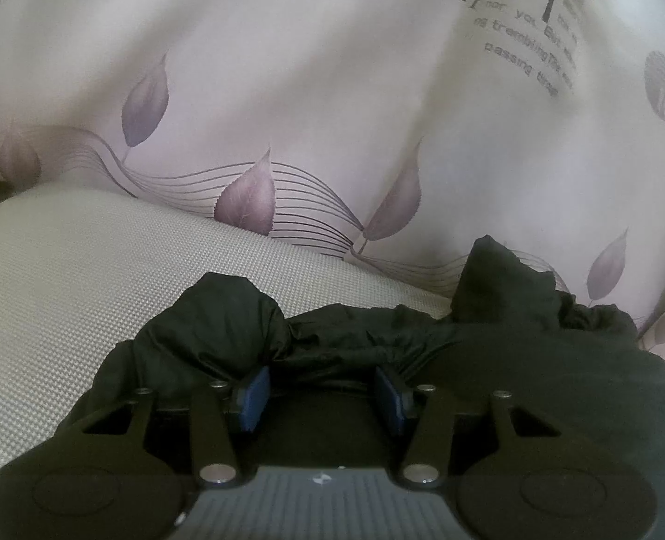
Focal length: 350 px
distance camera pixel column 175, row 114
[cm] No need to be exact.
~28 cm
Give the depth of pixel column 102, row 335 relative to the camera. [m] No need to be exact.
~0.16 m
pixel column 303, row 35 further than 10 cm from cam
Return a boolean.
True
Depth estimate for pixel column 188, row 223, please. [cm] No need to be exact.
~30 cm
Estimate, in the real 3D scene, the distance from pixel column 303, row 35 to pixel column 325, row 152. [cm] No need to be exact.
~11 cm
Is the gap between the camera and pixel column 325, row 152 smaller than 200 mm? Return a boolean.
False
